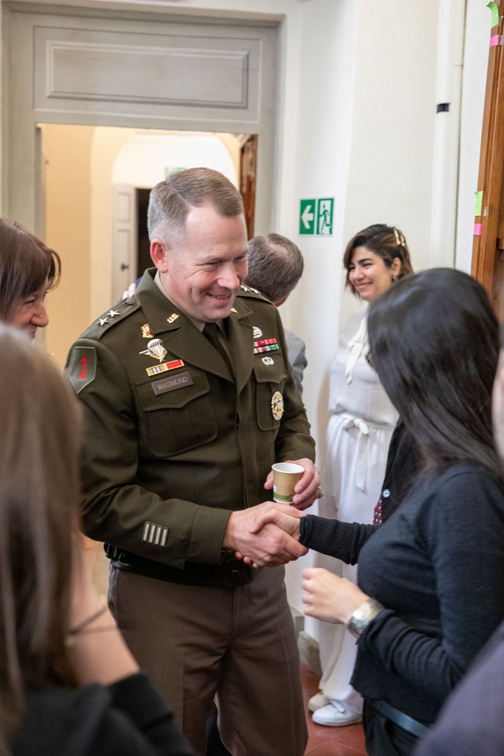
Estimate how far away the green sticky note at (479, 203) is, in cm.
242.6
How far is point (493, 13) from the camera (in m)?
2.377
